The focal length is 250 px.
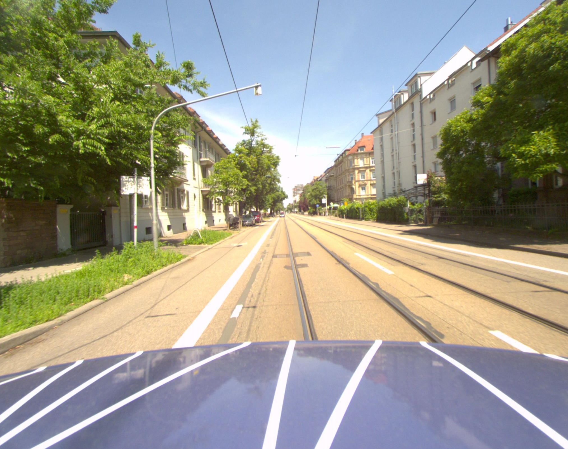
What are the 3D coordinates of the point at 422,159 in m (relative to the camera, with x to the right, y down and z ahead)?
(16.83, -7.82, 29.81)

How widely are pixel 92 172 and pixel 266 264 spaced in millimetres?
7407

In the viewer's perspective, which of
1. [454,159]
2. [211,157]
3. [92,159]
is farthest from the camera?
[211,157]

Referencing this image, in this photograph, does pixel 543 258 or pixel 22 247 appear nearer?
pixel 543 258

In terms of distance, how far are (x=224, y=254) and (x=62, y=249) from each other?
20.3 feet

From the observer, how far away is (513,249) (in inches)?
368

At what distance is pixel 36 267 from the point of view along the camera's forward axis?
30.1ft

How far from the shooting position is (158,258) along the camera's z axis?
8686 millimetres

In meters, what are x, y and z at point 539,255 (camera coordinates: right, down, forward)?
(8.42, 1.01, 8.13)

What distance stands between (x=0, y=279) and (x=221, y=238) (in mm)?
9790

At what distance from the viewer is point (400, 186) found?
35.5m

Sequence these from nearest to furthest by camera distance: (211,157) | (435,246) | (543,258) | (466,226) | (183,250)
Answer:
(543,258) < (435,246) < (183,250) < (466,226) < (211,157)

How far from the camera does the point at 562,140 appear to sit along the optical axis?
7986 millimetres

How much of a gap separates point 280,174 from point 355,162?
27355 millimetres

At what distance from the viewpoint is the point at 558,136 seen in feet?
27.1

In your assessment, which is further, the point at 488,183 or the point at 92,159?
the point at 488,183

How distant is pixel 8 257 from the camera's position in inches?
332

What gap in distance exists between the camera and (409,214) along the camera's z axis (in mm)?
22259

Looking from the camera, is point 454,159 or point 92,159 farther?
point 454,159

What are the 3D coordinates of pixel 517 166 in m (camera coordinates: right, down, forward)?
(8.40, -2.08, 8.75)

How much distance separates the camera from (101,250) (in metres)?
12.8

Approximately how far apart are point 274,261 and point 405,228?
13723mm

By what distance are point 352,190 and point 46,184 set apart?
6324 cm
